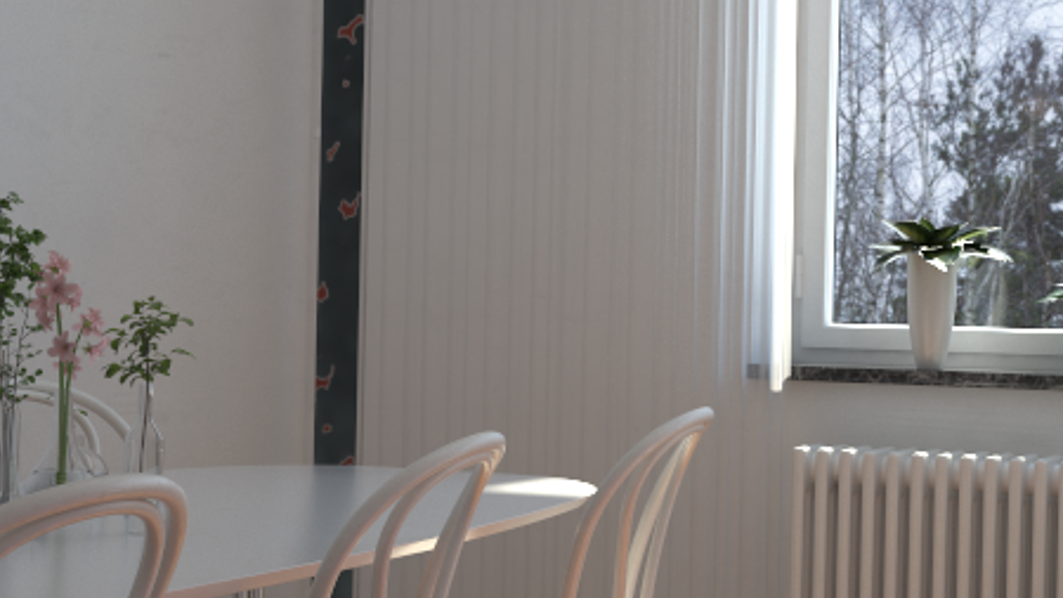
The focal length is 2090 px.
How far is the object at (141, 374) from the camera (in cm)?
260.4
